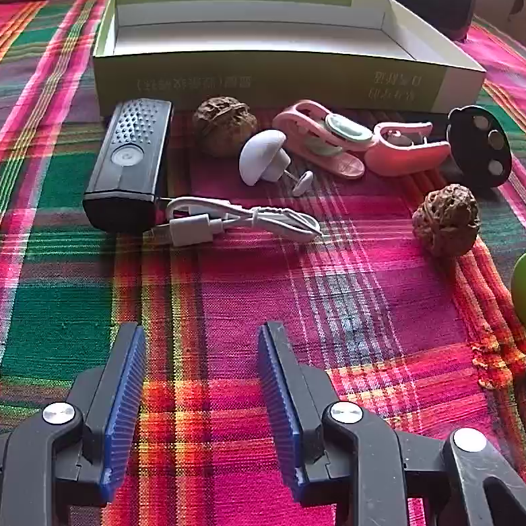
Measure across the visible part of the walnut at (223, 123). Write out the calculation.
True size ≈ 2.9 cm
Endpoints: (201, 151), (241, 102)
Size in the image = √((241 − 201)² + (151 − 102)²) = 63 px
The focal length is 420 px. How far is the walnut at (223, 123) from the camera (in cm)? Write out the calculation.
Distance from the camera = focal length × true size / size in the image = 420 × 2.9 / 63 = 19.3 cm
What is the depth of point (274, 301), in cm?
13.9
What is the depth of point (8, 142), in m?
0.203
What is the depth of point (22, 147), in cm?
19.9
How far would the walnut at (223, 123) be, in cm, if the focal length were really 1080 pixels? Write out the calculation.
Distance from the camera = focal length × true size / size in the image = 1080 × 2.9 / 63 = 49.7 cm
